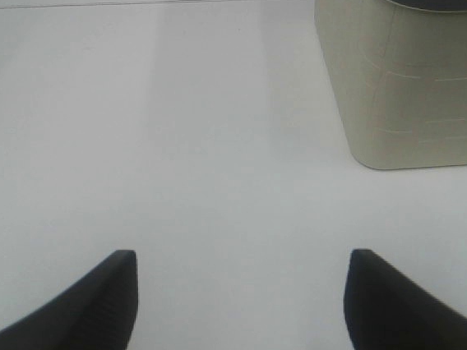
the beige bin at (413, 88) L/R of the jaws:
right
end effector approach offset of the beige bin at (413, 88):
25 cm
